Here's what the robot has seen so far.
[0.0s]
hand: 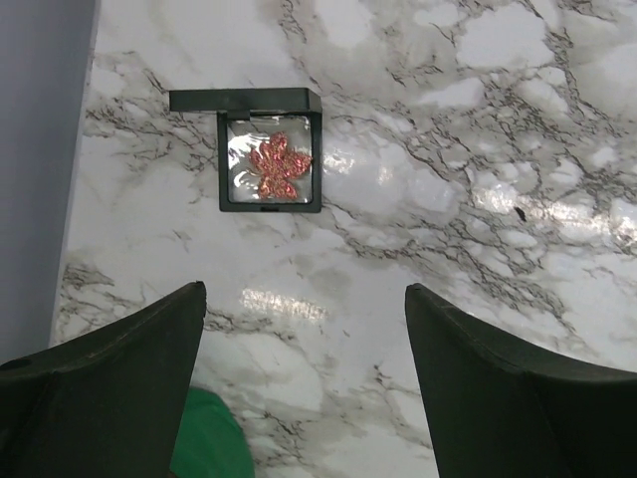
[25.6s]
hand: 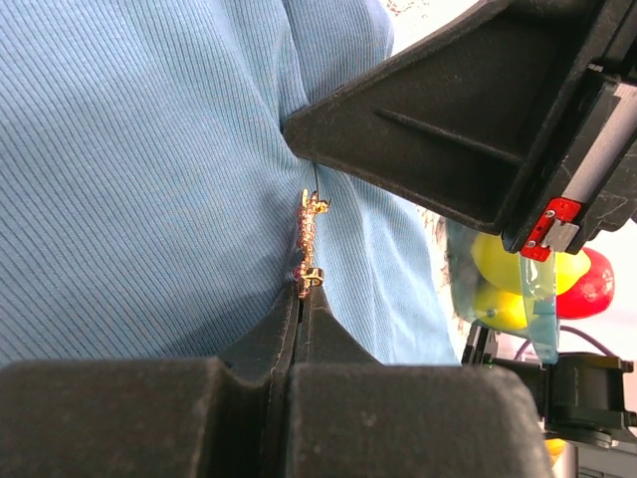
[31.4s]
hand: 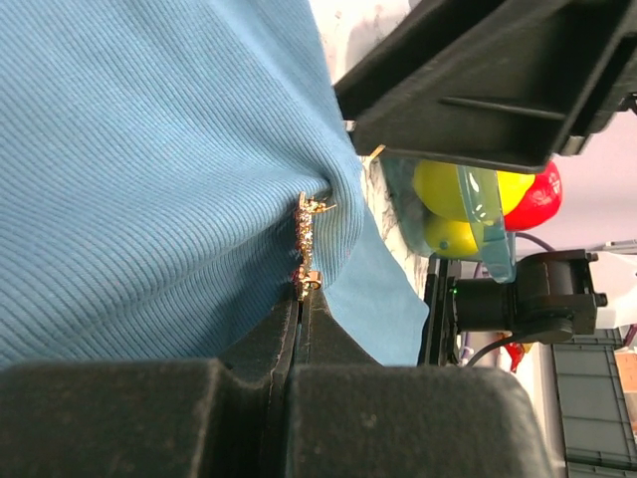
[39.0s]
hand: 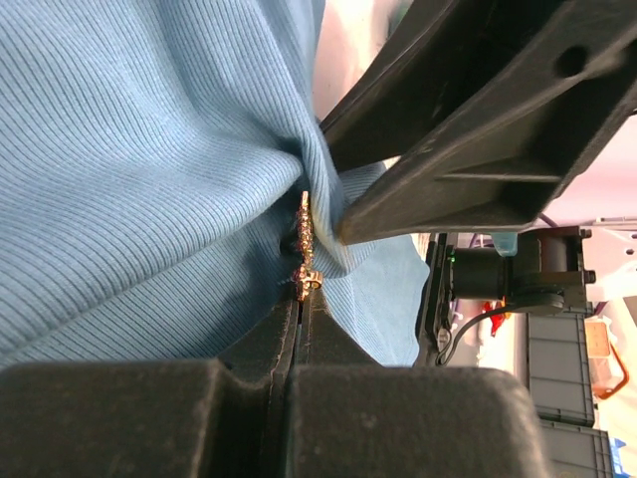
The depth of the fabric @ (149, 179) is 93mm.
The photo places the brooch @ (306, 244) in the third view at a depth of 124mm.
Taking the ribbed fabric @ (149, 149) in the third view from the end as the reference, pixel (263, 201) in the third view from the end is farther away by 37mm.
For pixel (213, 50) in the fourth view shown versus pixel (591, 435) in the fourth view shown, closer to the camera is pixel (213, 50) in the fourth view shown.
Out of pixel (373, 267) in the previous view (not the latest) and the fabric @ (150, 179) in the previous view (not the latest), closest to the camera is the fabric @ (150, 179) in the previous view (not the latest).
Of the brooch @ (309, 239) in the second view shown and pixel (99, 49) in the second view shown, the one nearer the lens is pixel (99, 49) in the second view shown.
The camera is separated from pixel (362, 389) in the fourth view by 32mm.
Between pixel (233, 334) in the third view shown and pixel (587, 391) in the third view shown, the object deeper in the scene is pixel (587, 391) in the third view shown.
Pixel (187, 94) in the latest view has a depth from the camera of 107mm.
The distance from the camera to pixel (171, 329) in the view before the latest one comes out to 111mm.
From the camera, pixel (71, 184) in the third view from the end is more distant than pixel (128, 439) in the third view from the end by 53mm.
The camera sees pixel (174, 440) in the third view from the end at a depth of 30mm.
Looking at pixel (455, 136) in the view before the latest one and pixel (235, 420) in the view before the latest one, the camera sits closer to pixel (235, 420) in the view before the latest one.
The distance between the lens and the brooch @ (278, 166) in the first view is 259mm.
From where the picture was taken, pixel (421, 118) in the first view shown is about 254mm away.
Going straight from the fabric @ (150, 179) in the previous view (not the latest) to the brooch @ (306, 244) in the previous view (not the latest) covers 49mm.
